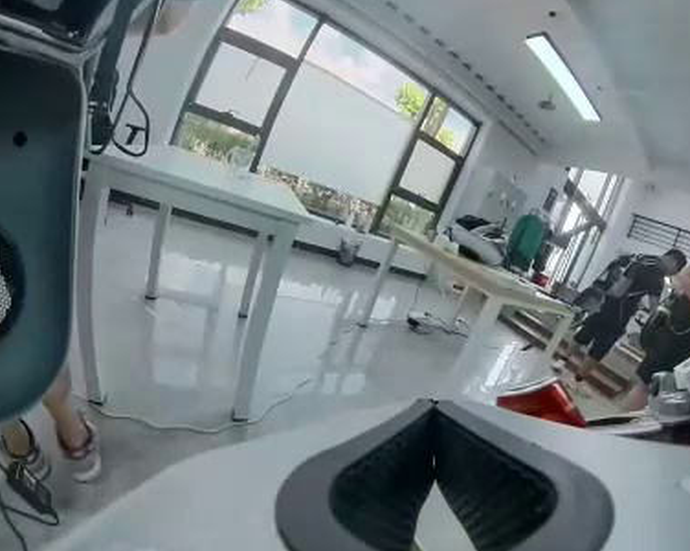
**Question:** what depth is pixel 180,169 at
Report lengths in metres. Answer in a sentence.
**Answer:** That's 0.71 m.

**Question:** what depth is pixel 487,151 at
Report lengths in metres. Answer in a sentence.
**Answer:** That's 3.37 m.

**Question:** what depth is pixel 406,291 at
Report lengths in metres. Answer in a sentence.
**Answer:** That's 3.11 m.

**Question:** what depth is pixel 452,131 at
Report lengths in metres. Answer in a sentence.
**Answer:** That's 3.41 m.

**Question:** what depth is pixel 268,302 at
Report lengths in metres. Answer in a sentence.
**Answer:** That's 0.81 m.

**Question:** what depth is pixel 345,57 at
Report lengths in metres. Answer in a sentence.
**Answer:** That's 2.74 m.

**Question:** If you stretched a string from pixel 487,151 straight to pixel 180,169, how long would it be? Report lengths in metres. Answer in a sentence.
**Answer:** My estimate is 3.90 m.

